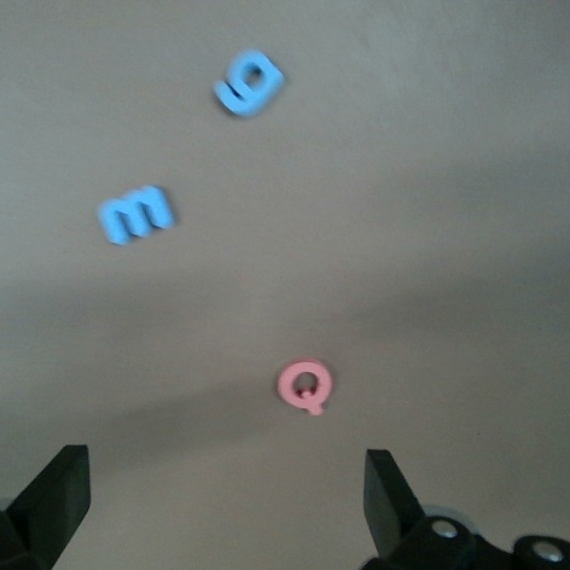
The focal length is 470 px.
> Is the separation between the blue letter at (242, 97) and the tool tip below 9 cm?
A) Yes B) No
B
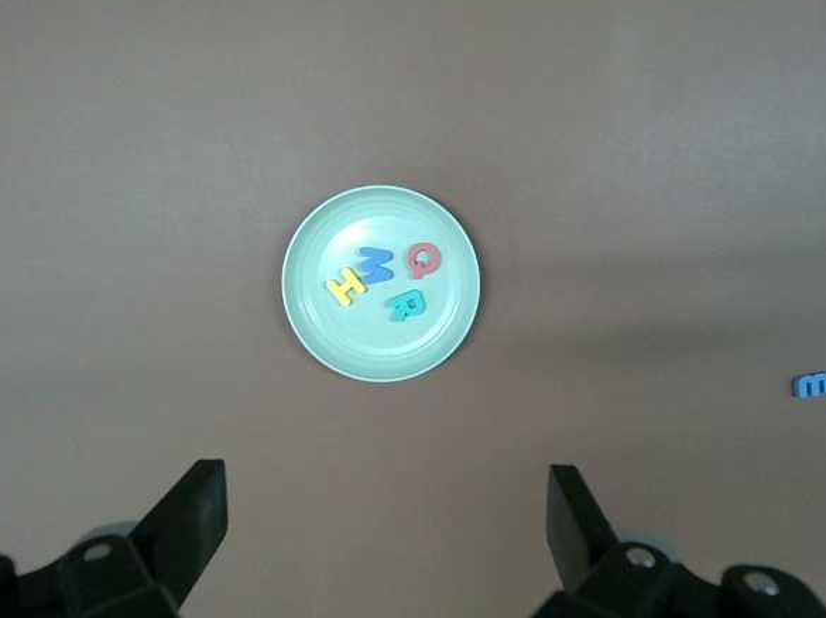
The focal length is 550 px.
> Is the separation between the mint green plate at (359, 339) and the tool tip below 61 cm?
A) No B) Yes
B
